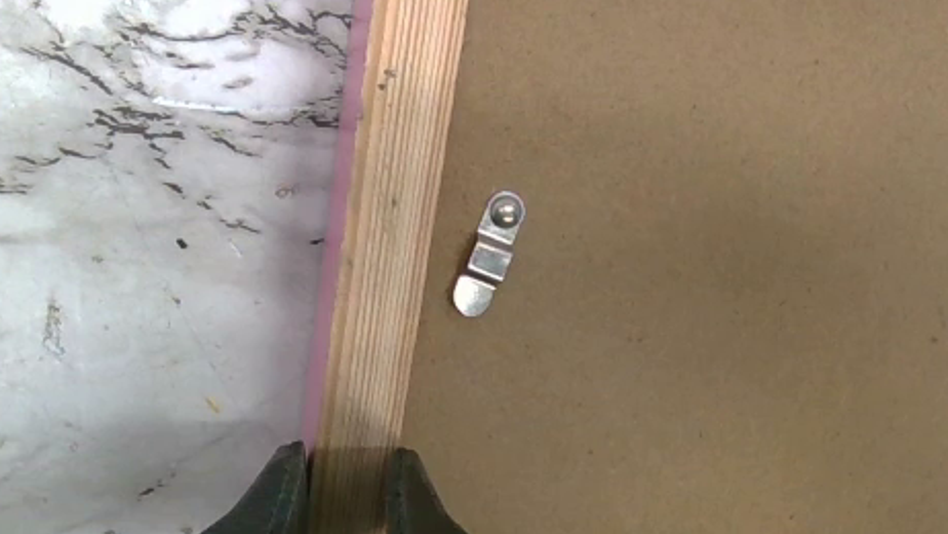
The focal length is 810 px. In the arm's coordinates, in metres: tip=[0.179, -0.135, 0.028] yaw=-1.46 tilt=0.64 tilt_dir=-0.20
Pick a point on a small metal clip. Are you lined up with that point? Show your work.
Small metal clip: pixel (505, 212)
Going straight down, the gripper lands at: (350, 467)
Error right in the picture ≈ 0.031 m
Error up in the picture ≈ 0.045 m
Picture right, in the arm's axes = (cos(yaw), sin(yaw)) = (cos(-1.46), sin(-1.46)) = (0.111, -0.994)
Picture up, in the arm's axes = (-sin(yaw), cos(yaw)) = (0.994, 0.111)
Move = error right * picture right + error up * picture up = 0.031 * (0.111, -0.994) + 0.045 * (0.994, 0.111) = (0.048, -0.026) m
Target = tip + move = (0.179, -0.135) + (0.048, -0.026) = (0.227, -0.161) m
Length of the move = sqrt(0.048^2 + (-0.026)^2) = 0.055 m
Lined up (within 0.02 m)? 0.055 >= 0.02, so no
